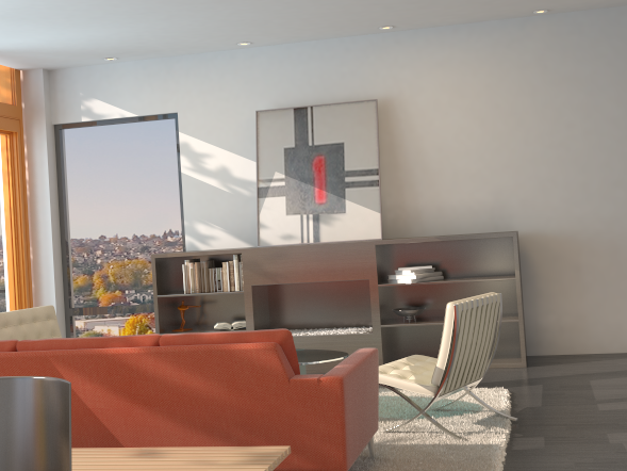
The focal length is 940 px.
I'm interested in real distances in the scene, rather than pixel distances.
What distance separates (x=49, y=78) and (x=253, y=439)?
6520mm

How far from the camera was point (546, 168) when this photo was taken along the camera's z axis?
874cm

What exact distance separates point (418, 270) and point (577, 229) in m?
1.55

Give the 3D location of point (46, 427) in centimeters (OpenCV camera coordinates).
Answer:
(-70, 50, 249)

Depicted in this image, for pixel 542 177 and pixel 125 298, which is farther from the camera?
pixel 125 298

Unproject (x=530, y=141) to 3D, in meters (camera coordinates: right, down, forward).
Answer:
(2.02, -0.88, 8.77)

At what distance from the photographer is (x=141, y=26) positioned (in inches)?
318

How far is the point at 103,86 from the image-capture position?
31.9ft

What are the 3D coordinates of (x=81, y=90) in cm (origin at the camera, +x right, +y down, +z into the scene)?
(-242, -152, 979)

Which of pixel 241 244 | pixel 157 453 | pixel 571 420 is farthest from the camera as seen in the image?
pixel 241 244

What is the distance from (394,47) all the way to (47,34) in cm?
322

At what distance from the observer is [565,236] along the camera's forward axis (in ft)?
28.6

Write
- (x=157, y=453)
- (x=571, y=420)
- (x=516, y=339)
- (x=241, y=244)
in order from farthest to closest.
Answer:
(x=241, y=244), (x=516, y=339), (x=571, y=420), (x=157, y=453)

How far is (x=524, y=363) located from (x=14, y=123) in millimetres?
5551

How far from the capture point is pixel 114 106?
9.72 metres

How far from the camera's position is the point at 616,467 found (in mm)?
4865

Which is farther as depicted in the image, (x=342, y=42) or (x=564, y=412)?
(x=342, y=42)

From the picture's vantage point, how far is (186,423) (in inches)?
177

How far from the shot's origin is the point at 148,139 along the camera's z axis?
9.72 m

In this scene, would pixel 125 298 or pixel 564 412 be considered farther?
pixel 125 298

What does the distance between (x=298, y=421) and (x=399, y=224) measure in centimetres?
487

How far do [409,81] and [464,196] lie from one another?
1.22 meters

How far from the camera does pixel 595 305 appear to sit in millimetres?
8673
